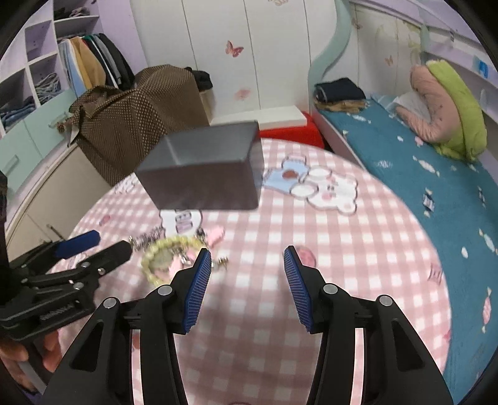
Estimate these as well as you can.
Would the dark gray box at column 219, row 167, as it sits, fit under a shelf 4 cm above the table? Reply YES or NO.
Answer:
NO
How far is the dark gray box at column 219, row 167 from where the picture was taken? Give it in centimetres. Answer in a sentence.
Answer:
The depth is 17.9 cm.
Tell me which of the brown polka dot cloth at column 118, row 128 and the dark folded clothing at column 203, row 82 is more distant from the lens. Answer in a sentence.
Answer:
The farther one is the dark folded clothing.
